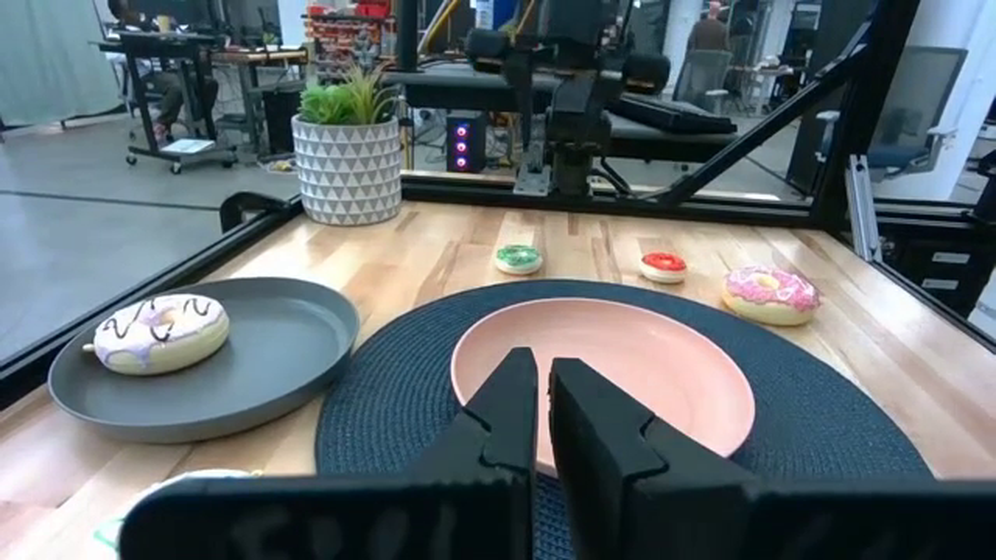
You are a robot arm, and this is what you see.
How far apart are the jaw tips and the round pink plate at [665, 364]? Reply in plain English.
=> roughly 29.8 cm
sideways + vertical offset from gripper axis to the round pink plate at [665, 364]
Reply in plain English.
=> The gripper should go 11.3 cm right and 13.2 cm down.
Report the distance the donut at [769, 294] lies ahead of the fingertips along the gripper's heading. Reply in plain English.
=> Around 35.2 cm forward.
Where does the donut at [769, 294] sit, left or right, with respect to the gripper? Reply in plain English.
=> Looks like right.
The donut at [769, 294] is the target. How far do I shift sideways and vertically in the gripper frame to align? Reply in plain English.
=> The sideways and vertical offset from the gripper's axis to the donut at [769, 294] is 24.4 cm right and 11.7 cm down.
